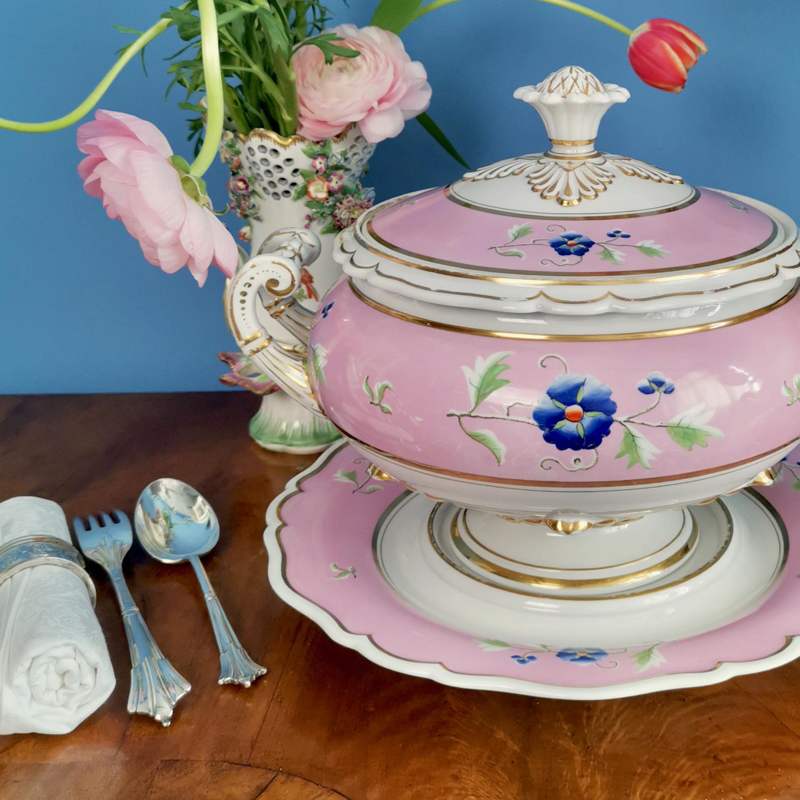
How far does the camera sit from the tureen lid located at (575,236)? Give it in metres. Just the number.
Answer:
0.772
